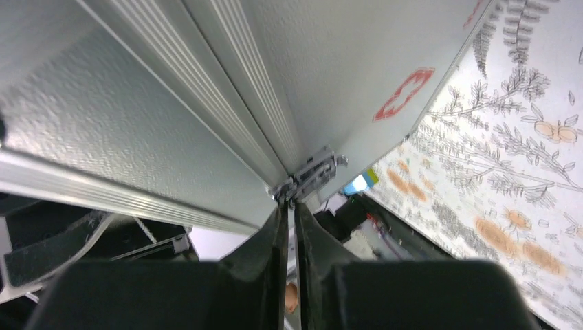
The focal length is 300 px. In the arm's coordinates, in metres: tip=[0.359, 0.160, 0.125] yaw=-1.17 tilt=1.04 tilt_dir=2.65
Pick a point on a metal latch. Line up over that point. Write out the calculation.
Metal latch: at (316, 173)
Where the gripper would land: (319, 184)
Error right in the picture ≈ -0.004 m
Error up in the picture ≈ 0.007 m
Picture right, in the arm's axes = (cos(yaw), sin(yaw)) = (cos(-1.17), sin(-1.17)) = (0.390, -0.921)
Picture up, in the arm's axes = (-sin(yaw), cos(yaw)) = (0.921, 0.390)
Move = error right × picture right + error up × picture up = -0.004 × (0.390, -0.921) + 0.007 × (0.921, 0.390) = (0.005, 0.006) m
New position = tip + move = (0.359, 0.160) + (0.005, 0.006) = (0.364, 0.166) m
Distance to move = √(0.005² + 0.006²) = 0.008 m
Lined up already (within 0.02 m)? 0.008 < 0.02, so yes
